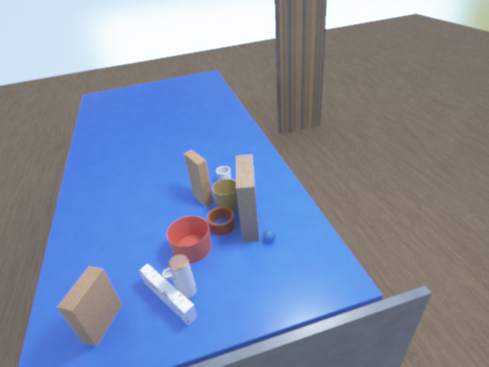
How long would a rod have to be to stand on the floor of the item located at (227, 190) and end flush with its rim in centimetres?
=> 9 centimetres
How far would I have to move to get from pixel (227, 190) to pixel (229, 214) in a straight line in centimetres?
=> 12 centimetres
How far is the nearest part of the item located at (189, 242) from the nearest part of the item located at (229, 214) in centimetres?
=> 2 centimetres
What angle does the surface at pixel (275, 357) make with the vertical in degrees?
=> 0°
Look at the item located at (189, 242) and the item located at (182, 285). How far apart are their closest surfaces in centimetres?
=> 7 centimetres
